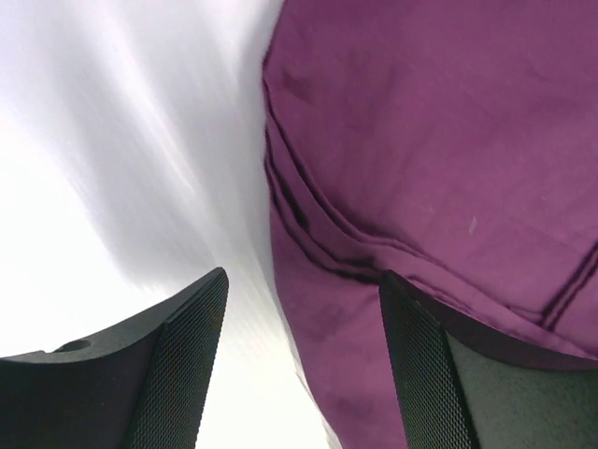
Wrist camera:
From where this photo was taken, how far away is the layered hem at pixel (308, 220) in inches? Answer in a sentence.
Along the camera's viewing axis, the layered hem at pixel (308, 220) is 6.1 inches out.
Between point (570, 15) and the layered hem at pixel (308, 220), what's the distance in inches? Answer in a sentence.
The vector from point (570, 15) to the layered hem at pixel (308, 220) has a length of 5.2 inches.
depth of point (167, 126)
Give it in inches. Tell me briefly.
The distance from the camera to point (167, 126) is 5.0 inches.
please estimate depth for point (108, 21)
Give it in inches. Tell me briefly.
Measured from the camera, point (108, 21) is 4.4 inches away.
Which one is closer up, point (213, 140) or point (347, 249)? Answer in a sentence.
Of point (213, 140) and point (347, 249), the shallower in depth is point (213, 140).
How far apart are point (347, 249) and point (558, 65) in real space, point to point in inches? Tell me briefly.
The straight-line distance between point (347, 249) and point (558, 65) is 4.7 inches.
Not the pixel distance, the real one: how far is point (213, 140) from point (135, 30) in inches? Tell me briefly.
The 3D distance between point (213, 140) and point (135, 30) comes to 1.6 inches.
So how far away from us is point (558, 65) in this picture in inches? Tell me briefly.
Point (558, 65) is at a depth of 6.0 inches.
